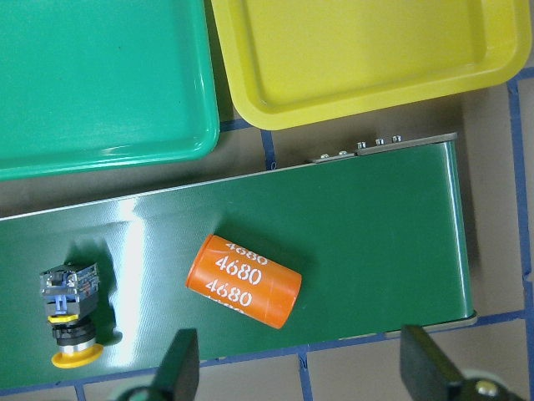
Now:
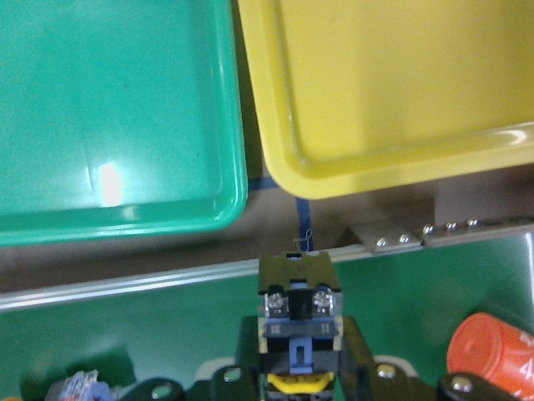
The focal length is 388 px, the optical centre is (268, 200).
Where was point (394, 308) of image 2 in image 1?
[336, 208]
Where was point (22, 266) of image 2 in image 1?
[36, 202]
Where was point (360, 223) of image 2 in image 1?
[315, 155]
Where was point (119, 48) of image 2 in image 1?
[114, 16]
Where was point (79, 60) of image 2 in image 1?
[82, 27]
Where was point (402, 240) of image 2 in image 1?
[341, 153]
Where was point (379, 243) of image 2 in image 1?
[322, 156]
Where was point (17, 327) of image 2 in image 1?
[33, 235]
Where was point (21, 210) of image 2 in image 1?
[35, 153]
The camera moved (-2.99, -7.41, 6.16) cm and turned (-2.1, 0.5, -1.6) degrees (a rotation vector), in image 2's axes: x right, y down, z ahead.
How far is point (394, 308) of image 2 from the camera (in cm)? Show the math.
Same point in image 1: (336, 208)
Lens distortion: small
With the camera's turn undone = (336, 208) rotated by (2.1, -0.5, 1.6) degrees = (332, 196)
Parallax in y = 196 - 308 = -112 px
Pixels from centre = 196 - 200 = -4 px
Depth = (focal length * move down - pixels from centre * move ahead) / parallax = (388 * (-7.41) - (-4) * 6.16) / (-112) = (-2875.08 - (-24.64)) / (-112) = -2850.44 / (-112) = 25.5 cm
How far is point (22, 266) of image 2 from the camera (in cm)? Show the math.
Same point in image 1: (36, 202)
Lens distortion: small
With the camera's turn undone = (36, 202) rotated by (2.1, -0.5, 1.6) degrees = (31, 181)
Parallax in y = 181 - 266 = -85 px
Pixels from centre = 181 - 200 = -19 px
Depth = (focal length * move down - pixels from centre * move ahead) / parallax = (388 * (-7.41) - (-19) * 6.16) / (-85) = (-2875.08 - (-117.04)) / (-85) = -2758.04 / (-85) = 32.4 cm
